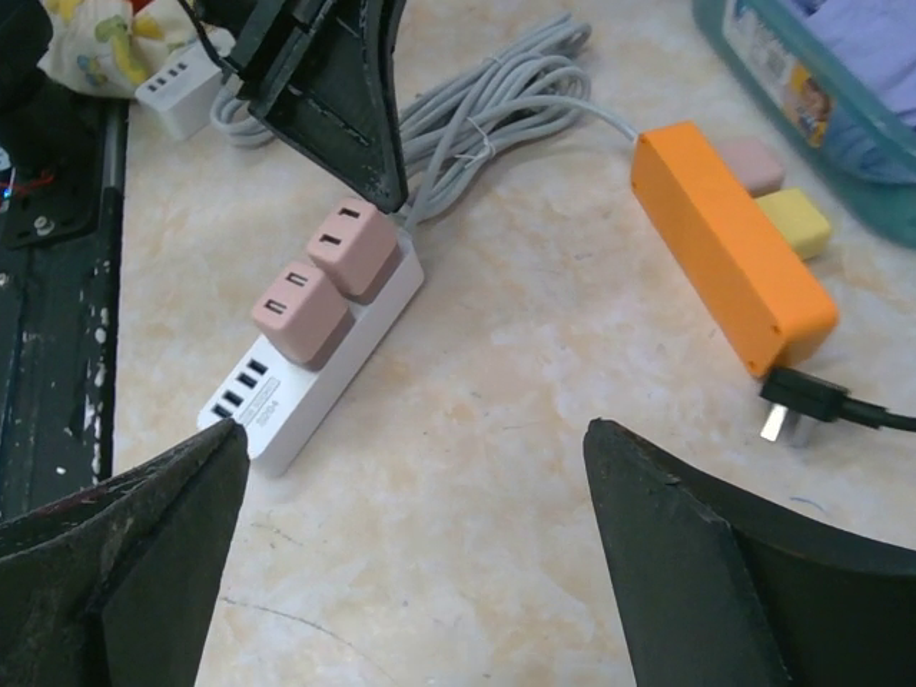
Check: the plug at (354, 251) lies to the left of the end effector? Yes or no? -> yes
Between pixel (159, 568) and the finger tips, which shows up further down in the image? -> pixel (159, 568)
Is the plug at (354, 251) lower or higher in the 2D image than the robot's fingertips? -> higher
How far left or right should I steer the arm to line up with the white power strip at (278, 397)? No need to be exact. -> left by 8 centimeters
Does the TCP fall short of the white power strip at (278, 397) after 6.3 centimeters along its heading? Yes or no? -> yes
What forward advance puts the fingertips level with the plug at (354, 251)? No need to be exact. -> 17 centimeters
